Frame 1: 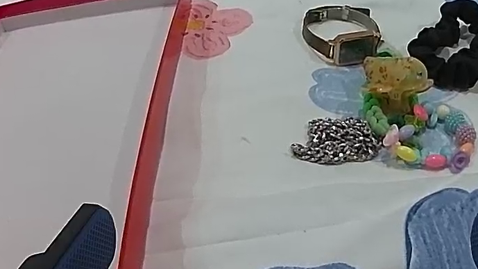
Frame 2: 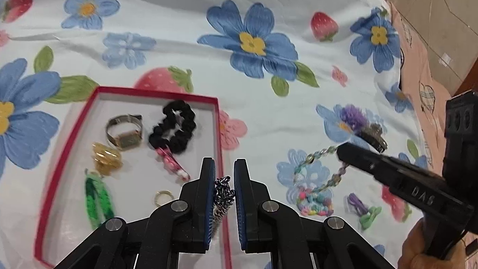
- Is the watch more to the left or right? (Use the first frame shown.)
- right
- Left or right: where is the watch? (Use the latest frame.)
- left
